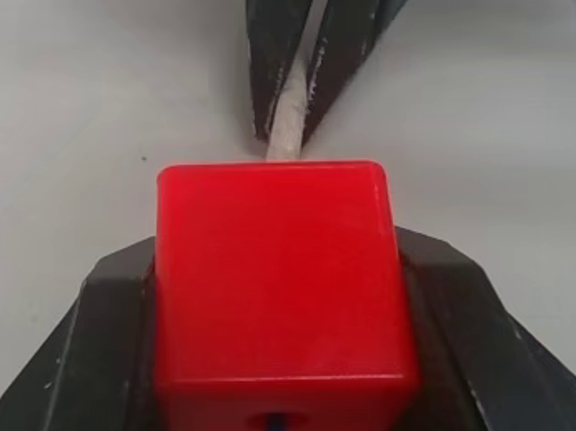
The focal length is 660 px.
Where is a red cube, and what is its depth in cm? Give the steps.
Pixel: (282, 277)
Edge pixels: (156, 315), (404, 306)
Size in pixels = sqrt((404 - 156)^2 + (315 - 306)^2) = 248 px
Physical size ≈ 2.7 cm
Distance = focal length * physical size / size in pixels = 660 * 2.7 / 248 = 7.2 cm
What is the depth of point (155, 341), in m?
0.071
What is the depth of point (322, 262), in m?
0.075
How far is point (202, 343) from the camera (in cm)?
7.1
